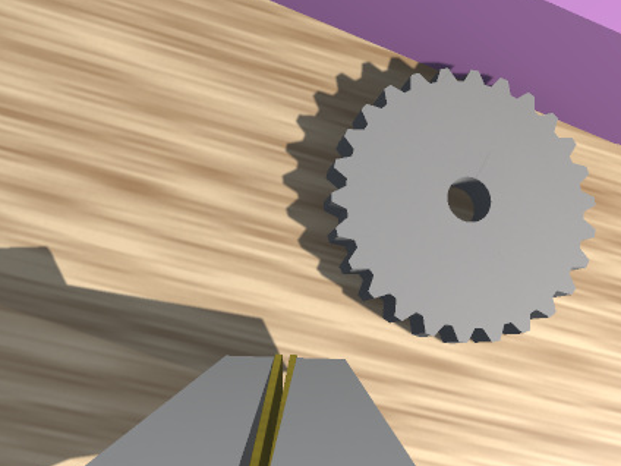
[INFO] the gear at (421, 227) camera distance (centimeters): 10.5
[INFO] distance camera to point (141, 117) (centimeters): 10.8
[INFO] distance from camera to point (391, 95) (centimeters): 10.8
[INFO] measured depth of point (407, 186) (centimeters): 10.6
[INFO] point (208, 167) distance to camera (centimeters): 10.8
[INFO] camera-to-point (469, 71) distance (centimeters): 11.4
